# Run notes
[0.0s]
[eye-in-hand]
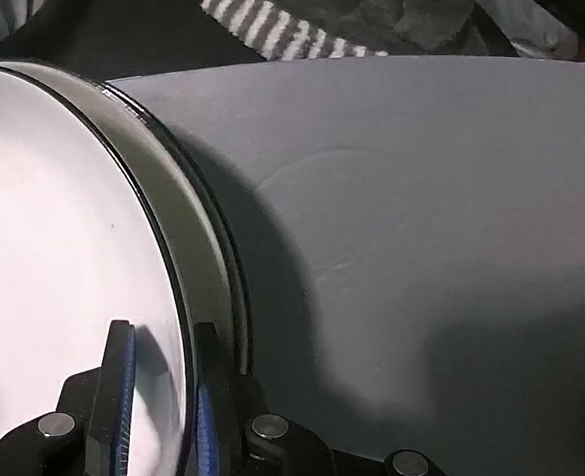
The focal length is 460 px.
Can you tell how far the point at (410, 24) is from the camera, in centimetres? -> 29.6
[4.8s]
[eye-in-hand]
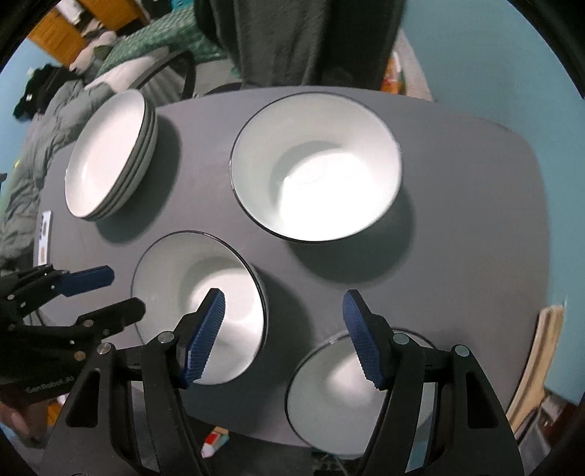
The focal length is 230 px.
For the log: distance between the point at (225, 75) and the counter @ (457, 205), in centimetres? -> 130.6
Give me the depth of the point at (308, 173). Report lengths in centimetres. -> 17.5
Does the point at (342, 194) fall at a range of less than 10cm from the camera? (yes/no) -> no
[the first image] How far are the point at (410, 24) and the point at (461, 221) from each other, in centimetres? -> 21.7
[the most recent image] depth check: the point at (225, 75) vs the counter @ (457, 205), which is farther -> point at (225, 75)
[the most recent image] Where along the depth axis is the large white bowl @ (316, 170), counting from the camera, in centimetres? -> 17.4
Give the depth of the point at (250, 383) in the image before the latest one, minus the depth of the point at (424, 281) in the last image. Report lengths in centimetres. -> -6.1
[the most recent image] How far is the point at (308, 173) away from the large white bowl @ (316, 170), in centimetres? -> 0.7
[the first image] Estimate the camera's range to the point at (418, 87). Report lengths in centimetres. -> 13.3
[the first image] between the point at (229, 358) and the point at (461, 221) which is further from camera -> point at (461, 221)
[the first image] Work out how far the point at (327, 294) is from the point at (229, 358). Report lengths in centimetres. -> 4.2
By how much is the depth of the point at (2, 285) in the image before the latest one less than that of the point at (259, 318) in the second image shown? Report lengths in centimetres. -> 4.2
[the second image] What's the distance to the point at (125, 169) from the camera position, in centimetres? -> 16.3
